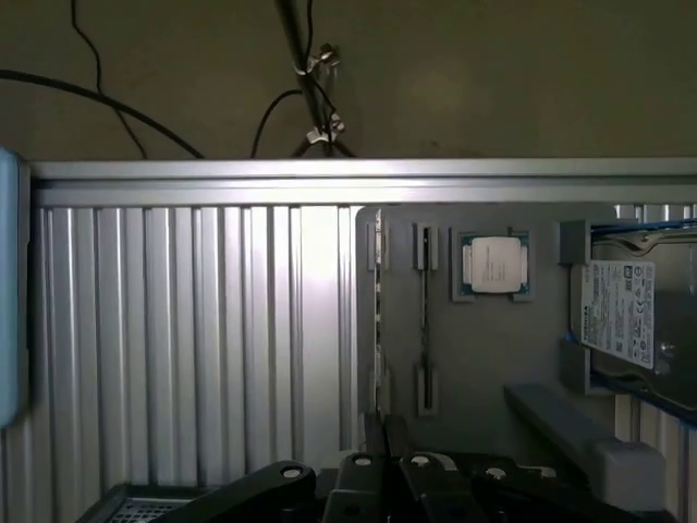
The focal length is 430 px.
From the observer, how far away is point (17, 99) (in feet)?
3.853

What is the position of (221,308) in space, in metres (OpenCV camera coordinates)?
(-0.103, 0.034, 0.350)

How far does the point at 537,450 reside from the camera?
0.336m

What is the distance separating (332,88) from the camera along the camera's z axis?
118.3cm

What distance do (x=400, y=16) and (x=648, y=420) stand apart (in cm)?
117.6

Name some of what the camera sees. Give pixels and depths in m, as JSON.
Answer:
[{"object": "ram", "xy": [424, 318], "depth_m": 0.329}, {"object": "grey parts tray", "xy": [479, 372], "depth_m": 0.337}, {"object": "processor chip", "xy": [496, 265], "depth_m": 0.322}, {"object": "hard drive", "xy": [621, 316], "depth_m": 0.266}]

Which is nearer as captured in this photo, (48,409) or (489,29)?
(48,409)

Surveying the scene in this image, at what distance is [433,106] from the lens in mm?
1186

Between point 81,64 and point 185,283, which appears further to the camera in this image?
point 81,64

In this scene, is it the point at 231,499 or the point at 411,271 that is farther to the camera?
the point at 411,271

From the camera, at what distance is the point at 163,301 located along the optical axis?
1.138ft

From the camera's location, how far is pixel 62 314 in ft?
1.134

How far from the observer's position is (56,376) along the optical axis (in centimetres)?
34.6

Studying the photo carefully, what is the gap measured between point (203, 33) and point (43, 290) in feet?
3.532

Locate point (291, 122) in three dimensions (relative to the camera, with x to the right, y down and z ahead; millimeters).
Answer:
(-154, -394, 1168)

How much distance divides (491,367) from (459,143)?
0.967 metres

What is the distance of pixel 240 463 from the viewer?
0.348 m

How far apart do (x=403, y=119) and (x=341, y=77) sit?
20.7 centimetres
